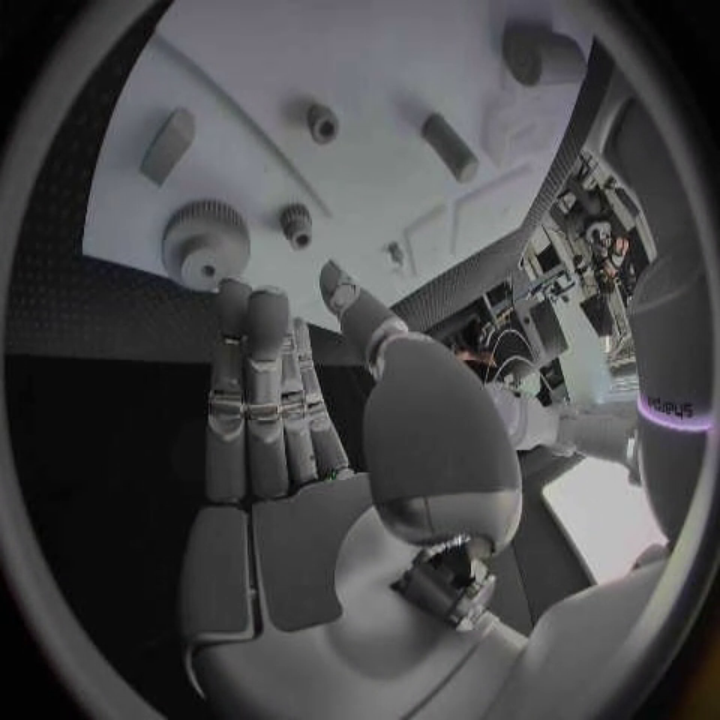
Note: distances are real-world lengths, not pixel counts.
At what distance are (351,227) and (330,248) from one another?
26 mm

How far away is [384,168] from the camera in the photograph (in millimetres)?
111

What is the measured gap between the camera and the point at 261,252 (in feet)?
0.48

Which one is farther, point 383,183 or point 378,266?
point 378,266

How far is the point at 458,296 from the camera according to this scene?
512mm

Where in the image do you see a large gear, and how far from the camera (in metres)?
(204, 245), 0.092 metres

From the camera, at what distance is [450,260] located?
295 mm

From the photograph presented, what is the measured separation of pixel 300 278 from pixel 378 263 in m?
0.09

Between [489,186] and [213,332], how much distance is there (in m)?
0.34

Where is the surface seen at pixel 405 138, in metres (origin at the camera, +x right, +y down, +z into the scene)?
(0.031, -0.108, 0.093)

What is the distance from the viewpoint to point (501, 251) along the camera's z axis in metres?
0.34

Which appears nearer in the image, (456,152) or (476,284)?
(456,152)

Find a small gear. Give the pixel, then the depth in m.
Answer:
(296,224), 0.125 m

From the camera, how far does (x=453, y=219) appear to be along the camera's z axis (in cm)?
19.8

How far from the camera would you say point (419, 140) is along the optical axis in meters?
0.10

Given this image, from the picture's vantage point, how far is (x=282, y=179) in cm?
10.2

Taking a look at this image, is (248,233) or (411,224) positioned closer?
(248,233)

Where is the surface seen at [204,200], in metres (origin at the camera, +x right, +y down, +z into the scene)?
(-0.089, -0.076, 0.086)

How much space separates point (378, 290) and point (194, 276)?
9.48 inches
